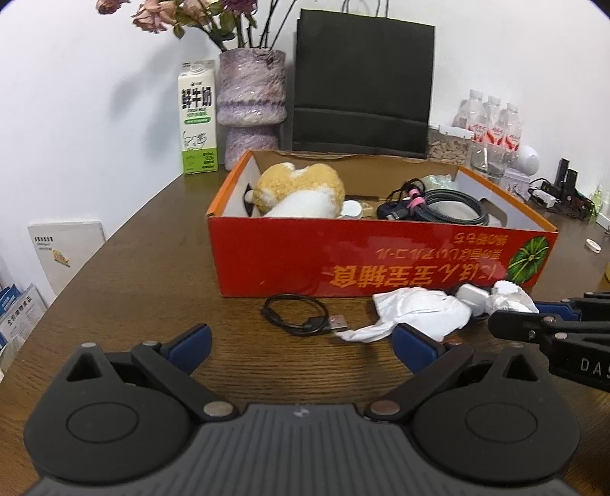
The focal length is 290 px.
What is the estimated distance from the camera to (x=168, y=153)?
1.985 ft

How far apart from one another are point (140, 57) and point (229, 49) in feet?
0.874

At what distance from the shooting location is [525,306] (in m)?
0.144

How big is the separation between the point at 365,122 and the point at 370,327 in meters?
0.416

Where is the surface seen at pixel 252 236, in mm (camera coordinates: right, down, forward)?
(-33, -13, 189)

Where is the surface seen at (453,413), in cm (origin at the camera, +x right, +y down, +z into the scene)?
(3.5, 3.6, 5.2)

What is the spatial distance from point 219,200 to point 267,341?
108 mm

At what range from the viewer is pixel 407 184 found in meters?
0.303

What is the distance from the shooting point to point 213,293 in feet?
0.744

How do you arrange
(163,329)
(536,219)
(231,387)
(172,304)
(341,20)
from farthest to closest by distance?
(341,20), (536,219), (172,304), (163,329), (231,387)

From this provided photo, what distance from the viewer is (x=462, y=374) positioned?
77 millimetres

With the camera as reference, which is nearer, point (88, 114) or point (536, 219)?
point (536, 219)

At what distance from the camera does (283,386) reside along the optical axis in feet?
0.514

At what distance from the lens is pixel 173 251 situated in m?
0.280

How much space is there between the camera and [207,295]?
0.224 metres

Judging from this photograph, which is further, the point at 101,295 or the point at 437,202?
the point at 437,202

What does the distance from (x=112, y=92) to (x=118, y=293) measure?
61.3cm
